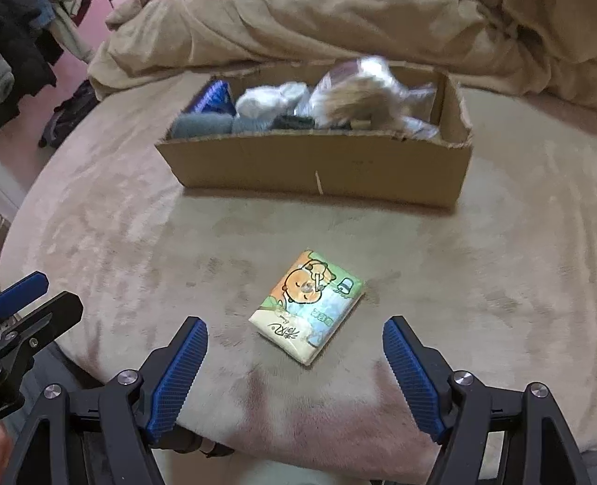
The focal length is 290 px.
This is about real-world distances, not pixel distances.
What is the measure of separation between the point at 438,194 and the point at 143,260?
26.0 cm

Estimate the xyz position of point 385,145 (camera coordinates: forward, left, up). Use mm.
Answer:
(171, -56, 62)

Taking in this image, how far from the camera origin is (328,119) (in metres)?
0.210

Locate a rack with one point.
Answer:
[10, 45]

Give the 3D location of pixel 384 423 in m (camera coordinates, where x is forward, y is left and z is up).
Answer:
(0.154, -0.056, -0.117)

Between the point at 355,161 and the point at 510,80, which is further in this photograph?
the point at 510,80

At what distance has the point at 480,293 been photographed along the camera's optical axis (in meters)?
0.176

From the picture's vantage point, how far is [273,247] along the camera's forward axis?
22.3cm

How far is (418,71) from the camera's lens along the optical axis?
0.723 ft

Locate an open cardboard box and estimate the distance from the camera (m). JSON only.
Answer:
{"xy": [323, 161], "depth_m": 0.200}

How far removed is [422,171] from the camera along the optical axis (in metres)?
0.183

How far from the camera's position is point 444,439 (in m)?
0.058

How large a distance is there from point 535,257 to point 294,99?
0.255m

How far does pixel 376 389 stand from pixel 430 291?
7.7 centimetres

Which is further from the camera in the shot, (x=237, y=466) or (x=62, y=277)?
(x=237, y=466)

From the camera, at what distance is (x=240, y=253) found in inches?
8.89

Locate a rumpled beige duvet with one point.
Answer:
[392, 2]

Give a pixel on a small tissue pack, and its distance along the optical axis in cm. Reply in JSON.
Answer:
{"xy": [308, 305], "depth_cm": 17.3}

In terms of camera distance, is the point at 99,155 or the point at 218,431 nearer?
the point at 218,431

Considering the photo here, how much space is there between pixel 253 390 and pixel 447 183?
200mm

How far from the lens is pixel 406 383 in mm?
87
